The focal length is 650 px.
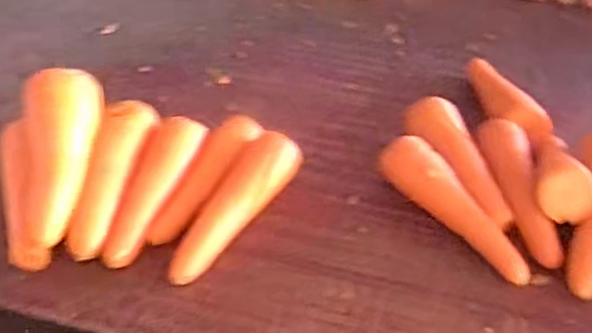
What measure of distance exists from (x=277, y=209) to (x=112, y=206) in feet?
0.534

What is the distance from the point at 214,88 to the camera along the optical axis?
0.903m

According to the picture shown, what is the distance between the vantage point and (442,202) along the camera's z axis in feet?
2.153

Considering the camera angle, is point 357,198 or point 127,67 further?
point 127,67

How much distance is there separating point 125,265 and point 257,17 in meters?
0.517

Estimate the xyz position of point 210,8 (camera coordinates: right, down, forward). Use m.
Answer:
(-0.129, -0.246, 1.058)

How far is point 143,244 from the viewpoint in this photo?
2.158 ft

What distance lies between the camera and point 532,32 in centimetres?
99.3

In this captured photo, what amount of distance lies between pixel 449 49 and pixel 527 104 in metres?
0.212

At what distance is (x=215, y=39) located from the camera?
39.10 inches

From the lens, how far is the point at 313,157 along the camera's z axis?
74.3cm

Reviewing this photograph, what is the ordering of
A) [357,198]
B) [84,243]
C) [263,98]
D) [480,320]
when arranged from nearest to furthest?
[480,320], [84,243], [357,198], [263,98]

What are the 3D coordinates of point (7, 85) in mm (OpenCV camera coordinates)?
(-350, -98, 862)

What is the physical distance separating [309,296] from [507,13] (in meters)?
0.660

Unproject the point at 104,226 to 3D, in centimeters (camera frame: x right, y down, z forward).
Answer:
(-18.2, 5.9, 65.5)

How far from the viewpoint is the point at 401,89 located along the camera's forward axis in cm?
84.9

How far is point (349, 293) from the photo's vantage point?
613mm

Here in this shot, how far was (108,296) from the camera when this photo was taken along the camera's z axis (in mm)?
625

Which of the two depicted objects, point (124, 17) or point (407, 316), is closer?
point (407, 316)

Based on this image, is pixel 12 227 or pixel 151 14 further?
pixel 151 14

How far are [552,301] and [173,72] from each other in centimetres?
59.0

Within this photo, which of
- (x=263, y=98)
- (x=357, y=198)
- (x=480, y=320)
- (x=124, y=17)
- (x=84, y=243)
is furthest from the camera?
(x=124, y=17)

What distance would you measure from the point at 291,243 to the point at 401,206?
12.5 cm
